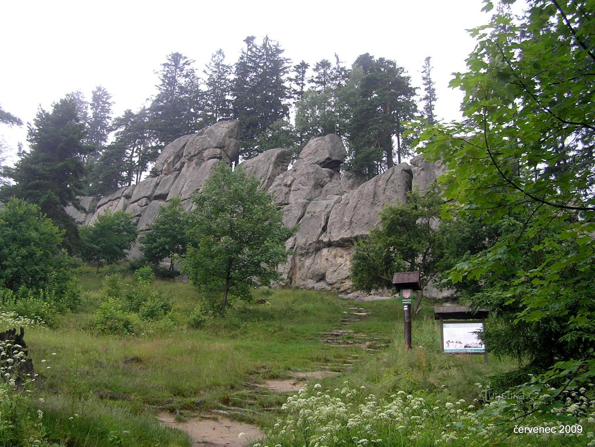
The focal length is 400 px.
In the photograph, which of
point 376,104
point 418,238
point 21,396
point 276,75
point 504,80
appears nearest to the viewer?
point 504,80

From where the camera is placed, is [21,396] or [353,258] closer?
[21,396]

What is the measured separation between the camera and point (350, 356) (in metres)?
13.5

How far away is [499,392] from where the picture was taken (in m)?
5.85

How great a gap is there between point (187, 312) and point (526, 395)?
1834cm

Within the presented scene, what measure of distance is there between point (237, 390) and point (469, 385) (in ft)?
16.6

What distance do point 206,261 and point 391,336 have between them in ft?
30.2

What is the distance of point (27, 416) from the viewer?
4.41 meters

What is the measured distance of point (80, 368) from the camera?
28.7ft

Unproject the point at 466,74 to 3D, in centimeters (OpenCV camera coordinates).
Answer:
(143, -126, 344)

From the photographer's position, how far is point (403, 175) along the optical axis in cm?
3171

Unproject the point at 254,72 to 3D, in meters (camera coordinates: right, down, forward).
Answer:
(-5.31, -18.54, 49.65)

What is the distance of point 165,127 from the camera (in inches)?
2017

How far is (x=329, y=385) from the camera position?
914 cm

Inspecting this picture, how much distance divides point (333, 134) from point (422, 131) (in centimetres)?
3793

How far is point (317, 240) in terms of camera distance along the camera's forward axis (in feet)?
108

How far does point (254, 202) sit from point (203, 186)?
4079 mm

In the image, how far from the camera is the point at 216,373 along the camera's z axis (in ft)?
33.2

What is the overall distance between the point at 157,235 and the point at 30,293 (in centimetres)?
1630

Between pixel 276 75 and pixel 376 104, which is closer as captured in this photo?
pixel 376 104

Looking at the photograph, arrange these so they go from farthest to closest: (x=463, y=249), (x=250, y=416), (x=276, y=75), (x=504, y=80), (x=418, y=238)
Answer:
(x=276, y=75)
(x=418, y=238)
(x=463, y=249)
(x=250, y=416)
(x=504, y=80)

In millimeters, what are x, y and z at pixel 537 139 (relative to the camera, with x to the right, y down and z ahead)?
(1872, -651, 3161)

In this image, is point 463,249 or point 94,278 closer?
point 463,249
